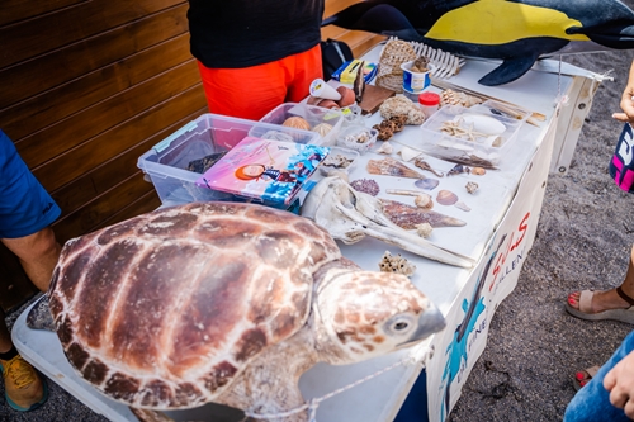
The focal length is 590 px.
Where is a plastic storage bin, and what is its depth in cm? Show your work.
Location: (200, 147)
Edges: (148, 175), (316, 133)
Size in pixels = √((316 - 148)² + (175 - 133)²) = 173 px
Actual size ≈ 42.7 cm
Depth = focal length × actual size / size in pixels = 590 × 42.7 / 173 = 145.6 cm
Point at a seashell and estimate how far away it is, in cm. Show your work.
Location: (416, 216)
Edges: (383, 209), (464, 224)
Size in pixels = √((464 - 383)² + (224 - 209)²) = 82 px
Actual size ≈ 19.0 cm
Depth = focal length × actual size / size in pixels = 590 × 19.0 / 82 = 136.7 cm
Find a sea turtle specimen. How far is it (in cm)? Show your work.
Location: (223, 309)
Edges: (52, 306), (436, 309)
Size in pixels = √((436 - 52)² + (309 - 306)²) = 384 px
Actual size ≈ 62.6 cm
Depth = focal length × actual size / size in pixels = 590 × 62.6 / 384 = 96.2 cm
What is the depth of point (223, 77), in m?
1.726
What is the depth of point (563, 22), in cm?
183.8
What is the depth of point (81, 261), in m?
1.023
